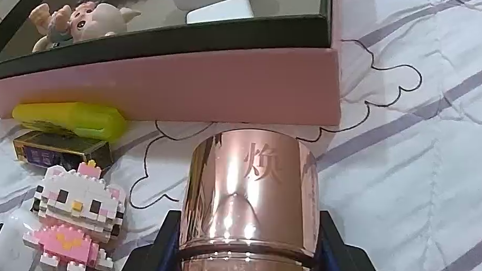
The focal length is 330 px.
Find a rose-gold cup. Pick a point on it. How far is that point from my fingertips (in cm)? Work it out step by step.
Where the fingertips would meet: pixel (249, 228), depth: about 12.9 cm
Rose-gold cup: pixel (251, 211), depth: about 8.9 cm
Forward = object depth - fingertip depth = 8.9 - 12.9 = -4.0 cm
Right of the fingertips: about 0.0 cm
Down from the fingertips: about -1.6 cm
Straight-line distance = sqrt(forward^2 + right^2 + down^2) = sqrt((-4.0)^2 + 0.0^2 + (-1.6)^2) = 4.3 cm
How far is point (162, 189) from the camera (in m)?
0.151
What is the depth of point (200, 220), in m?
0.092
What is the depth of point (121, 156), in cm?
17.0
